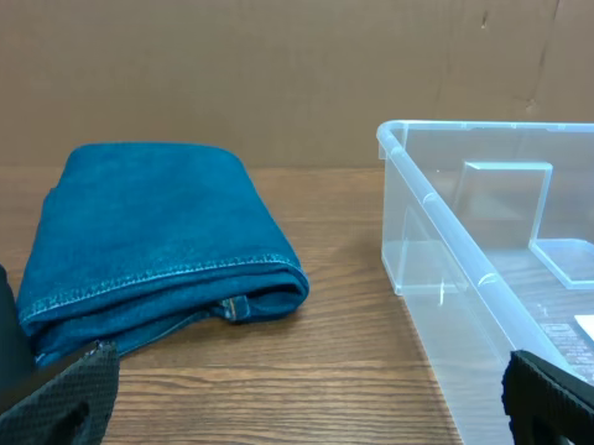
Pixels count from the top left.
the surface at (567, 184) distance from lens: 39.9 cm
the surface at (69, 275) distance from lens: 29.5 cm
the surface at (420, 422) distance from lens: 26.1 cm
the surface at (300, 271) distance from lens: 31.9 cm
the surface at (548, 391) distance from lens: 7.5 cm
